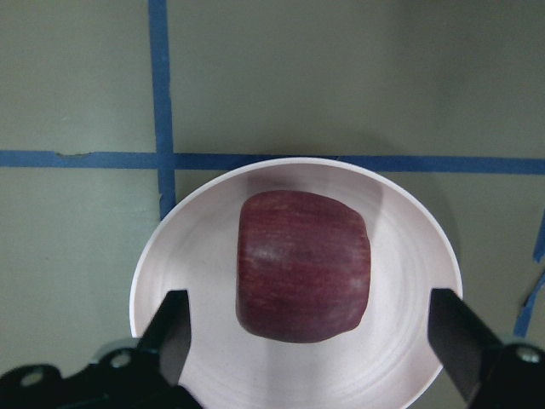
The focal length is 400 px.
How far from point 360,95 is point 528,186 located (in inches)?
4.71

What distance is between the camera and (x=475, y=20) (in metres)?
0.214

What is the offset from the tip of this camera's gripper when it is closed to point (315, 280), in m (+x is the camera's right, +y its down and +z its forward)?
(0.004, -0.005, 0.013)

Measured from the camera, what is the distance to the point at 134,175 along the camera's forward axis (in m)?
0.236

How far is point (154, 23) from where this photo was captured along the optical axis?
211 mm

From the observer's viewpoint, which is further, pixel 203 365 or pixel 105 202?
pixel 203 365

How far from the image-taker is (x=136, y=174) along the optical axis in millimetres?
236

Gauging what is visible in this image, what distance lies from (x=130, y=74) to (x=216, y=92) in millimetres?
48

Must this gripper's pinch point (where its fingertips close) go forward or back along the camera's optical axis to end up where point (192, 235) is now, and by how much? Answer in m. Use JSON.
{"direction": "forward", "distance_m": 0.077}

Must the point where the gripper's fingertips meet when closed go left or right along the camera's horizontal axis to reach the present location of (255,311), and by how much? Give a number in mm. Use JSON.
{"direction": "left", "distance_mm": 22}

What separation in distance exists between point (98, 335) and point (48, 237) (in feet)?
0.246

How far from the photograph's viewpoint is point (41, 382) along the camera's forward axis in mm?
91

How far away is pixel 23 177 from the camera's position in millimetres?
235

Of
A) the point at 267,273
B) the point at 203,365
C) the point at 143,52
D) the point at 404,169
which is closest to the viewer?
the point at 267,273

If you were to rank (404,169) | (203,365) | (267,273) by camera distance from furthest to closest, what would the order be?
(203,365), (404,169), (267,273)

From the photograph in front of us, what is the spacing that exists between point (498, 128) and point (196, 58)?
178 millimetres

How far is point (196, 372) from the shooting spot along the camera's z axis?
0.267m

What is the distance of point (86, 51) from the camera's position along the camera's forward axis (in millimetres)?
214

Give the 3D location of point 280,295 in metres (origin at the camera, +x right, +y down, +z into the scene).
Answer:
(0.000, 0.040, 0.172)

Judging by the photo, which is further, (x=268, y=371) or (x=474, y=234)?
(x=268, y=371)

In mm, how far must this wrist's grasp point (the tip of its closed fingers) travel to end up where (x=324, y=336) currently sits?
36

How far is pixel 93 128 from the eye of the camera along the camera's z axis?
0.745 feet

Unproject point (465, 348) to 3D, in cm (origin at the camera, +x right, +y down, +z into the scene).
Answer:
(5.4, 4.2, 11.5)

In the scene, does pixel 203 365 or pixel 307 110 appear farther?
pixel 203 365

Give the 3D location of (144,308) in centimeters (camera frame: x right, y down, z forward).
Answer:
(-8.1, 6.4, 24.0)

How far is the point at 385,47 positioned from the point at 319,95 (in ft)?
0.142

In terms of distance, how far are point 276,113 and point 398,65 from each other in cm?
7.3
